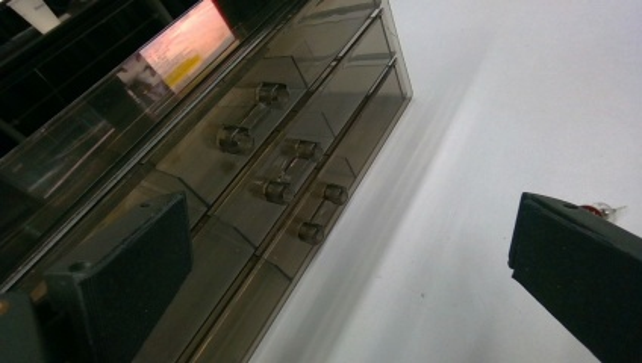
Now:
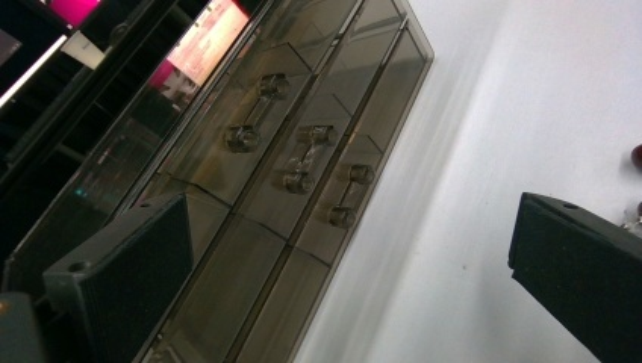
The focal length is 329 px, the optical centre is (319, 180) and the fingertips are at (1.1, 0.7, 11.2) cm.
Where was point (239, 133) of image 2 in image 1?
[234, 134]
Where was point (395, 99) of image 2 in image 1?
[374, 128]
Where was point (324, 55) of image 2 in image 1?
[321, 74]
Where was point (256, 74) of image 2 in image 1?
[254, 80]
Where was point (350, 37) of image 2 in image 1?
[347, 62]
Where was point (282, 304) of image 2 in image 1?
[239, 313]
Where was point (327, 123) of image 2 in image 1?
[313, 139]
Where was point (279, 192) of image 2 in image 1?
[257, 199]
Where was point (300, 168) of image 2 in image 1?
[282, 179]
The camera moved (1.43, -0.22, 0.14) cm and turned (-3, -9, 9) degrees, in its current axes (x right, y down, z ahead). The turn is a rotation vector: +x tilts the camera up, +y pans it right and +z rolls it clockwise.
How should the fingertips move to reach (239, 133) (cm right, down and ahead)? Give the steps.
In image 1: (234, 134)
Lens distortion: small
Without the rotation = (234, 134) rotated by (3, 9, -9) degrees = (279, 128)
Disparity in x = 279 - 239 = 40 px
Pixels from centre = 279 - 319 = -40 px
Depth = (focal length * move right - pixels from centre * move ahead) / disparity = (329 * 1.43 - (-40) * 0.14) / 40 = (470.47 - (-5.6)) / 40 = 476.07 / 40 = 11.9 cm
Right of the camera = (x - centre x) * depth / focal length = (239 - 319) * 11.9 / 329 = -2.9 cm
Down from the camera = (y - centre y) * depth / focal length = (133 - 180) * 11.9 / 329 = -1.7 cm
Offset = (right, down, depth) - fingertips = (-2.9, -1.7, 11.9) - (1.1, 0.7, 11.2) = (-4.0, -2.4, 0.7) cm
Between the fingers? no
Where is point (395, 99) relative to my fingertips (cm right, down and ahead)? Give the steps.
In image 1: (374, 128)
Lens distortion: small
Without the rotation = (374, 128) rotated by (3, 9, -9) degrees = (419, 95)
Disparity in x = 419 - 395 = 24 px
Pixels from centre = 419 - 319 = 100 px
Depth = (focal length * move right - pixels from centre * move ahead) / disparity = (329 * 1.43 - 100 * 0.14) / 24 = (470.47 - 14) / 24 = 456.47 / 24 = 19.0 cm
Right of the camera = (x - centre x) * depth / focal length = (395 - 319) * 19.0 / 329 = 4.4 cm
Down from the camera = (y - centre y) * depth / focal length = (99 - 180) * 19.0 / 329 = -4.7 cm
Offset = (right, down, depth) - fingertips = (4.4, -4.7, 19.0) - (1.1, 0.7, 11.2) = (3.3, -5.4, 7.8) cm
Between the fingers? no
